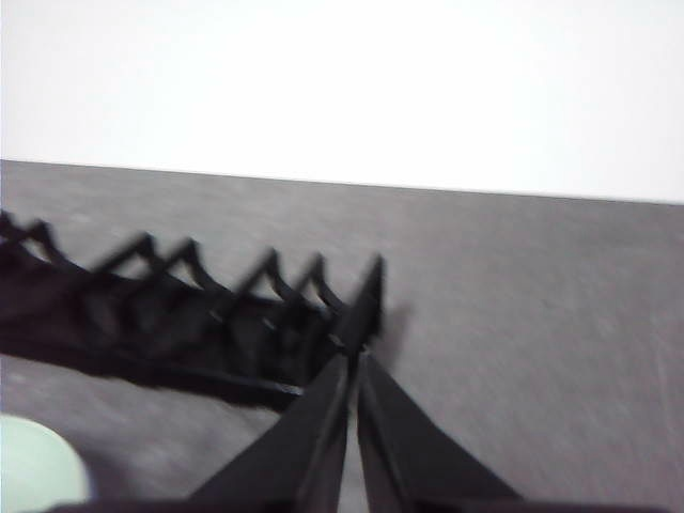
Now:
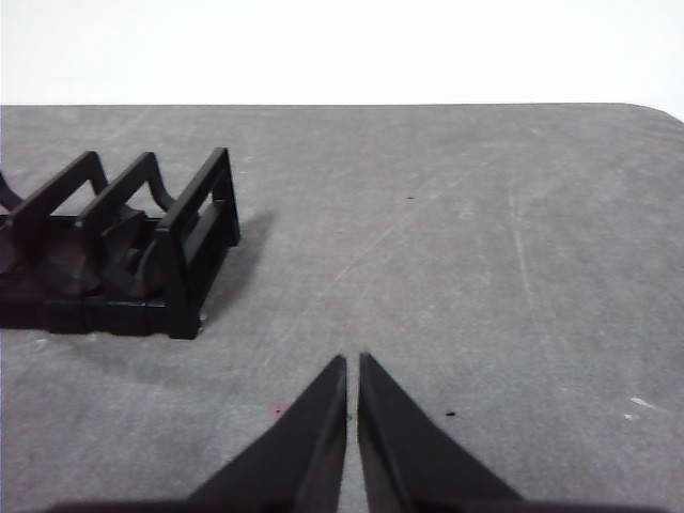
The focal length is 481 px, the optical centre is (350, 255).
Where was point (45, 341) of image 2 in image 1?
[223, 412]
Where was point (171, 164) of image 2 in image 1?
[322, 244]
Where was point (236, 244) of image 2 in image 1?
[379, 336]
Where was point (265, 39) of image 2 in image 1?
[413, 131]
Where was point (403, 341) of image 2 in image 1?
[538, 468]
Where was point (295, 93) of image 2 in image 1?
[434, 179]
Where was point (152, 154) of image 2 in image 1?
[321, 256]
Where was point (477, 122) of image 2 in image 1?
[619, 221]
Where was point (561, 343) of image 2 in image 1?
out of view
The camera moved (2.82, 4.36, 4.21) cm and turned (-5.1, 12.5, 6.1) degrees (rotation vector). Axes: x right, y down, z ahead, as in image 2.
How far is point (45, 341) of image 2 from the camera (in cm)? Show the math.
Match in image 1: (223, 412)
Lens distortion: small
With the camera's turn undone = (223, 412) rotated by (5.1, -12.5, -6.1) degrees = (124, 395)
Parallax in x = 124 − 45 = 79 px
Pixels from centre = 124 − 350 = -226 px
Depth = (focal length × move right − pixels from centre × move ahead) / parallax = (481 × 2.82 − (-226) × 4.21) / 79 = (1356.42 − (-951.46)) / 79 = 2307.88 / 79 = 29.2 cm
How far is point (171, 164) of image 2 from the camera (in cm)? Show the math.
Match in image 1: (322, 244)
Lens distortion: small
With the camera's turn undone = (322, 244) rotated by (5.1, -12.5, -6.1) degrees = (210, 209)
Parallax in y = 209 − 164 = 45 px
Pixels from centre = 209 − 255 = -46 px
Depth = (focal length × move down − pixels from centre × move ahead) / parallax = (481 × 4.36 − (-46) × 4.21) / 45 = (2097.16 − (-193.66)) / 45 = 2290.82 / 45 = 50.9 cm
